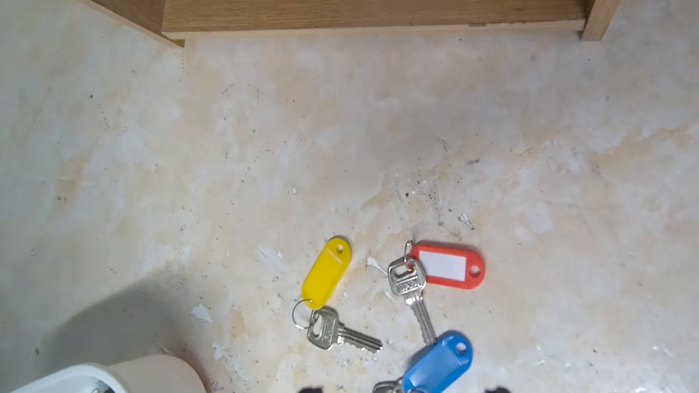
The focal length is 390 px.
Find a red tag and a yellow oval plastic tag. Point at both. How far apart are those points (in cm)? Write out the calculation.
Red tag: at (453, 265), depth ≈ 24.0 cm
Yellow oval plastic tag: at (334, 260), depth ≈ 26.4 cm
Offset in the image plane ≈ 7.7 cm
Depth offset = 26.4 - 24.0 = 2.4 cm
Straight-line distance = √(offset in the image plane² + depth offset²) = √(7.7² + 2.4²) = 8.1 cm
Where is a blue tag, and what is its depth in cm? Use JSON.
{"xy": [446, 360], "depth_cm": 23.6}
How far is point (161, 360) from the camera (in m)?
0.281
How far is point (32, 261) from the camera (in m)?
0.357
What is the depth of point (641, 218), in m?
0.215
